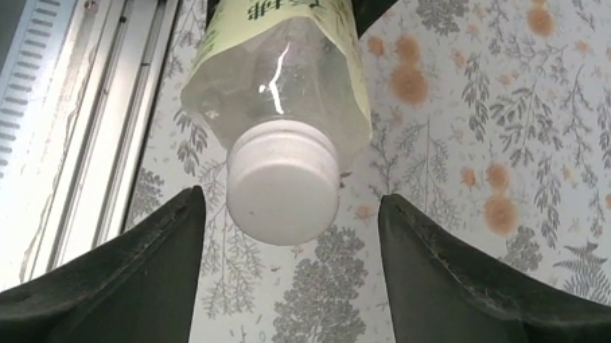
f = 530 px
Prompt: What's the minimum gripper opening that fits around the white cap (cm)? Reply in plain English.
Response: Something like 2.8 cm.

